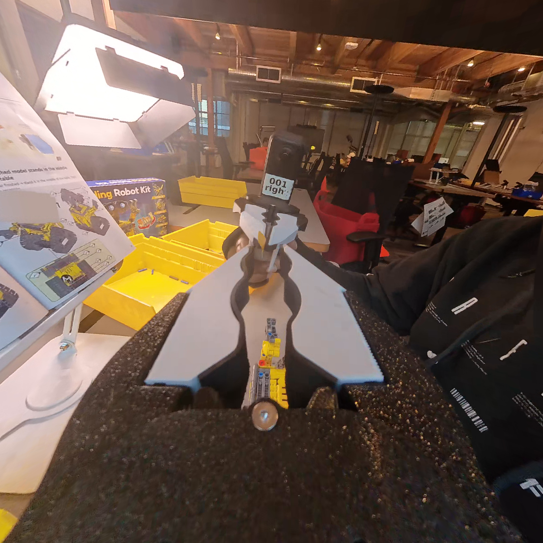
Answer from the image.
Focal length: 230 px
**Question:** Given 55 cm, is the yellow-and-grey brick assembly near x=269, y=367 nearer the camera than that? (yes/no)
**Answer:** yes

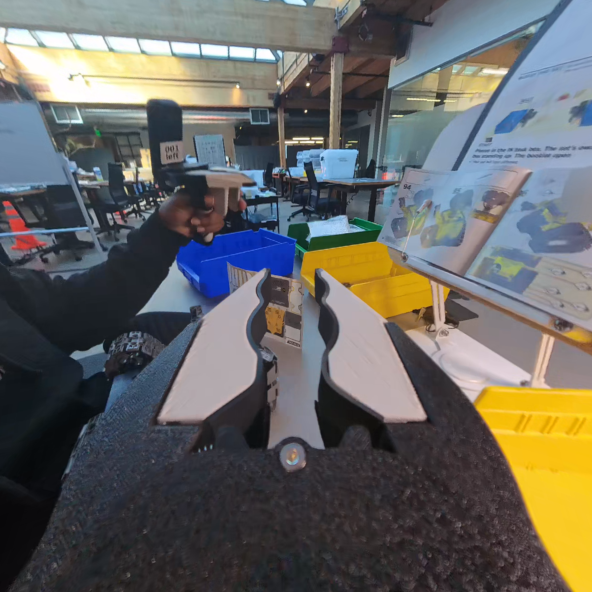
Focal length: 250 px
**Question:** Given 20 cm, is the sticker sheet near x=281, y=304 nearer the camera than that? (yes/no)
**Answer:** no

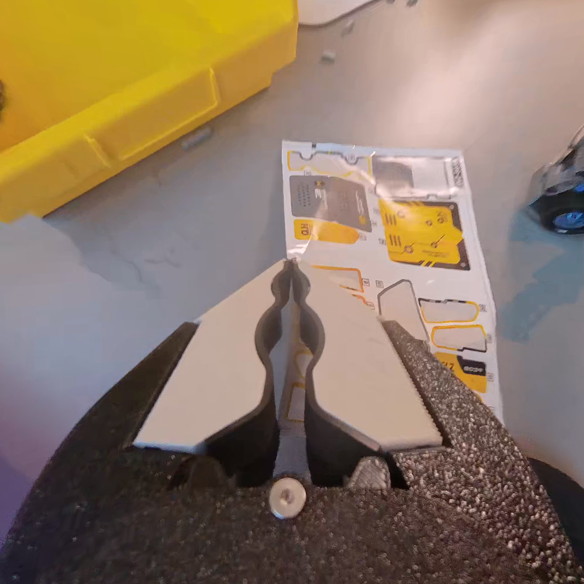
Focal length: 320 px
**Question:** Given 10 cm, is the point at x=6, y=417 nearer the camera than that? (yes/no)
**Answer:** no

